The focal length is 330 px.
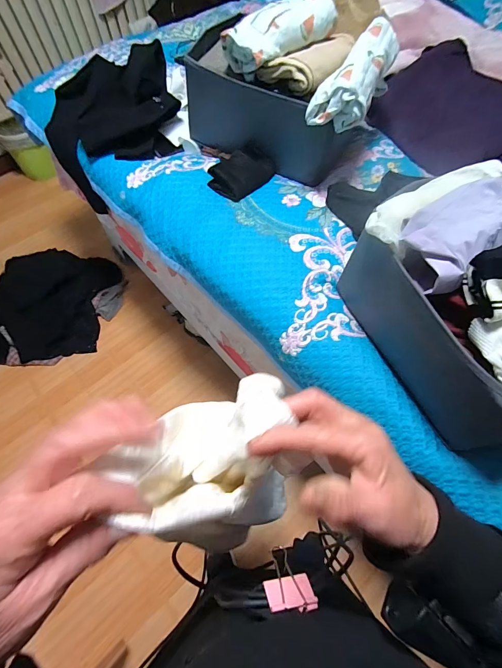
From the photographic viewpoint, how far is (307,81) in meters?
0.646

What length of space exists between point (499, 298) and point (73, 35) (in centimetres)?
233.5

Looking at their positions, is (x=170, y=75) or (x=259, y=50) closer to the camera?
(x=259, y=50)

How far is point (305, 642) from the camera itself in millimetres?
303

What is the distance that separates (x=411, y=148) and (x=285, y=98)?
380 mm

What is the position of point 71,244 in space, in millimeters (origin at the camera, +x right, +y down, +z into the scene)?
(-920, -459, 1683)

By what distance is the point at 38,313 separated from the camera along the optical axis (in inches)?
56.34

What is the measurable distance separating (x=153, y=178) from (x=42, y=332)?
3.210 feet

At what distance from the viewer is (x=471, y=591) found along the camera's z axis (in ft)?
0.708

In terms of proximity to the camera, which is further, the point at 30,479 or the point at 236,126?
the point at 236,126

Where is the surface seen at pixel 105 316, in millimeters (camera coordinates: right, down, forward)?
(-658, -79, 1490)

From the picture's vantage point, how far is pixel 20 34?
61.80 inches

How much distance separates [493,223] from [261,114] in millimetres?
554

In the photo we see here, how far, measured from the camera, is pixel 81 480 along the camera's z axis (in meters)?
0.151

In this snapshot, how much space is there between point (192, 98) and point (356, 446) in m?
0.864

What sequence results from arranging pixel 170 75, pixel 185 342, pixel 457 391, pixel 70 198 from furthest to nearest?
pixel 70 198, pixel 185 342, pixel 170 75, pixel 457 391

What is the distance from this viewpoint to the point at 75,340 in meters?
1.448

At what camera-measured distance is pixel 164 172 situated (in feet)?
2.617

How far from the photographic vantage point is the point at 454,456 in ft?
1.724

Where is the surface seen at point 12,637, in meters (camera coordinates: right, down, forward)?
(-0.103, 0.131, 0.142)

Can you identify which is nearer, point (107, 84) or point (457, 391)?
point (457, 391)

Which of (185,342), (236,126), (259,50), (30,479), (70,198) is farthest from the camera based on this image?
(70,198)

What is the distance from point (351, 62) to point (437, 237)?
423 mm
